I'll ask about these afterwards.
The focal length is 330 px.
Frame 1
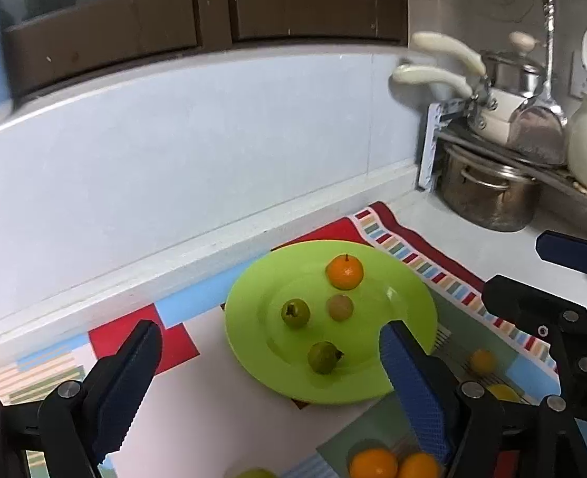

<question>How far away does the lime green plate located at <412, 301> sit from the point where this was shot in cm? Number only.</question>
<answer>33.4</answer>
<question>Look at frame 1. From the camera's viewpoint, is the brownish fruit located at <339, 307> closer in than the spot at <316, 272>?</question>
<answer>yes</answer>
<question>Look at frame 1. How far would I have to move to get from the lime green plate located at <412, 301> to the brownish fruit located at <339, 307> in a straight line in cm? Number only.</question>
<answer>8.4</answer>
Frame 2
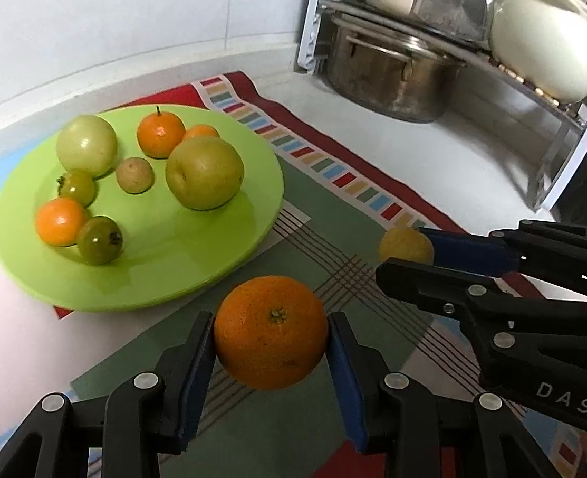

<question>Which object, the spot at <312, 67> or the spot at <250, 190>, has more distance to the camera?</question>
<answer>spot at <312, 67></answer>
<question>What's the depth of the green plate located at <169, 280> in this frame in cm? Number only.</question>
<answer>16.2</answer>
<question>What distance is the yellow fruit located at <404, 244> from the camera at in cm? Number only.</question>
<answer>14.4</answer>
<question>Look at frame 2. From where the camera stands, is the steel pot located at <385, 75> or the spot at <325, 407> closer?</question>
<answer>spot at <325, 407></answer>
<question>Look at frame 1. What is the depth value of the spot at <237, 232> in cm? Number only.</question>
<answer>38.7</answer>
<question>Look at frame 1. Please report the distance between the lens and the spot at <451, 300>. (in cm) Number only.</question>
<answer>35.2</answer>
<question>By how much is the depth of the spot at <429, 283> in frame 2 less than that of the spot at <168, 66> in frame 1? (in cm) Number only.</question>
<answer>14.5</answer>
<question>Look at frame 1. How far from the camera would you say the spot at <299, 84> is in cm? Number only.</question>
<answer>34.6</answer>
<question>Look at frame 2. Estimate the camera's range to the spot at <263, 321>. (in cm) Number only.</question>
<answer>10.1</answer>
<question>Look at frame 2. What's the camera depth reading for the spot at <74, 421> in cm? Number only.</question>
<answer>5.9</answer>
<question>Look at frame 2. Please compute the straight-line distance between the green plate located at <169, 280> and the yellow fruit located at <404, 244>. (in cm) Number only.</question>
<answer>12.0</answer>
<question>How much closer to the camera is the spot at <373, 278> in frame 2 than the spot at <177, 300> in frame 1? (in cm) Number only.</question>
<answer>13.7</answer>
